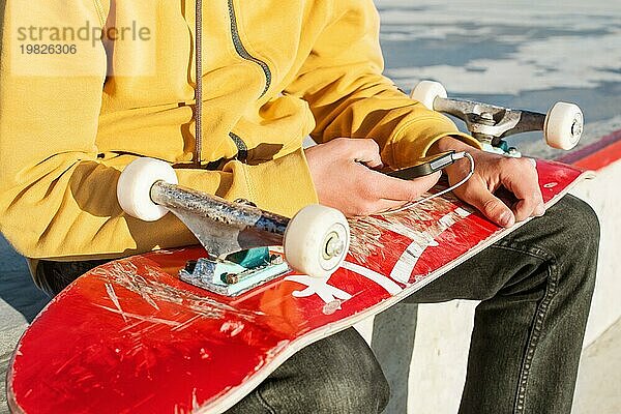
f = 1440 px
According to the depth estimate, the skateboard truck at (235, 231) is 1.144m from the camera.
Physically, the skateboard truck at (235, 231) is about 0.185m in length.
